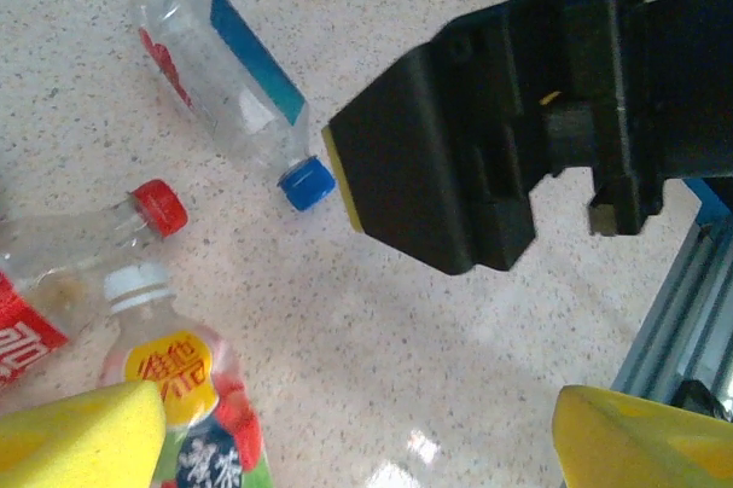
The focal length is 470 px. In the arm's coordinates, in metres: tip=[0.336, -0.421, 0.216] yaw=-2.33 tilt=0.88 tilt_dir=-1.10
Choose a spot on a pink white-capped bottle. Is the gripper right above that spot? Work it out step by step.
Pink white-capped bottle: pixel (187, 418)
Where the gripper would land: (242, 404)
Gap right in the picture ~ -0.024 m
Gap up in the picture ~ -0.006 m
Picture right, in the arm's axes = (cos(yaw), sin(yaw)) = (cos(-2.33), sin(-2.33)) = (-0.688, -0.725)
Picture up, in the arm's axes = (-sin(yaw), cos(yaw)) = (0.725, -0.688)
Move = gap right * picture right + gap up * picture up = -0.024 * (-0.688, -0.725) + (-0.006) * (0.725, -0.688) = (0.012, 0.022) m
New position = tip + move = (0.336, -0.421) + (0.012, 0.022) = (0.348, -0.399) m
Distance to move = sqrt(0.012**2 + 0.022**2) = 0.025 m
Lined up (within 0.02 m)? 0.025 >= 0.02, so no
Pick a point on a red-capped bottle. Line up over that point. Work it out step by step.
Red-capped bottle: pixel (48, 267)
Where the gripper would land: (242, 404)
Gap right in the picture ~ -0.090 m
Gap up in the picture ~ 0.055 m
Picture right, in the arm's axes = (cos(yaw), sin(yaw)) = (cos(-2.33), sin(-2.33)) = (-0.688, -0.725)
Picture up, in the arm's axes = (-sin(yaw), cos(yaw)) = (0.725, -0.688)
Move = gap right * picture right + gap up * picture up = -0.090 * (-0.688, -0.725) + 0.055 * (0.725, -0.688) = (0.102, 0.027) m
New position = tip + move = (0.336, -0.421) + (0.102, 0.027) = (0.438, -0.394) m
Distance to move = sqrt(0.102**2 + 0.027**2) = 0.106 m
Lined up before moving (within 0.02 m)? 0.106 >= 0.02, so no
